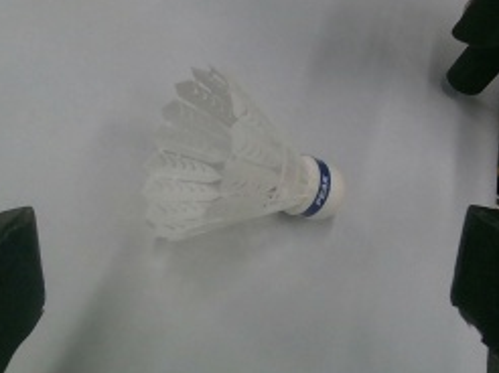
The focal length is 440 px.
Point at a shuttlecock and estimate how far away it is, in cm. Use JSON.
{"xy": [230, 177], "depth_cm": 13.6}
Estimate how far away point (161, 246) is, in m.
0.17
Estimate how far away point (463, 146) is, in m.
0.26
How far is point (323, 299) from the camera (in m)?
0.18
